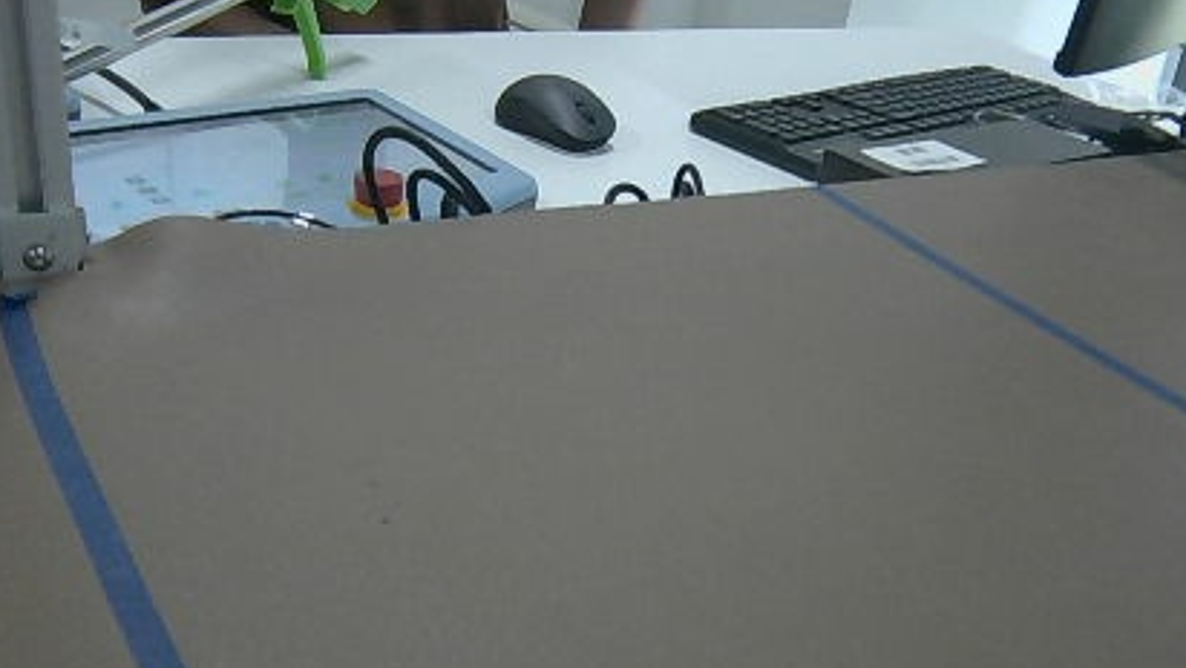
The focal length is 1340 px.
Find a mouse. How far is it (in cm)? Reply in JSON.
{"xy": [548, 107], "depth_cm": 101.8}
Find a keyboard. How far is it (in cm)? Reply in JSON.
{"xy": [790, 131], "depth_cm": 106.3}
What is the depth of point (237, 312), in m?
0.490
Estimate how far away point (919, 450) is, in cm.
47.4
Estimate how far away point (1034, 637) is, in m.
0.385
